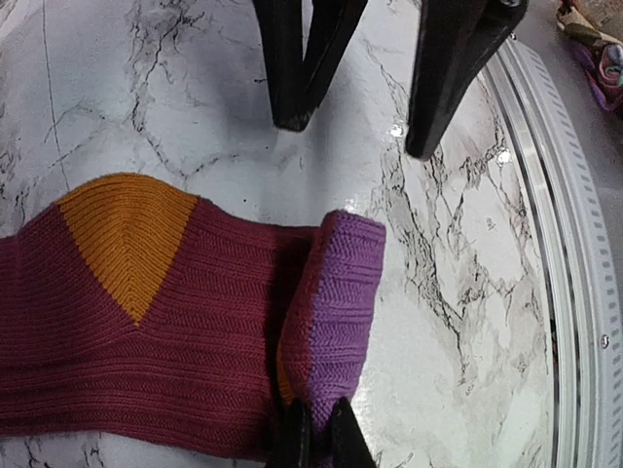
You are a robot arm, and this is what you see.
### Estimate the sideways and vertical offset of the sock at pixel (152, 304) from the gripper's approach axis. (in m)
left: 0.053 / up: 0.030

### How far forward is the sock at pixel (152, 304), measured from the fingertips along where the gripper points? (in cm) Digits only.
1.4

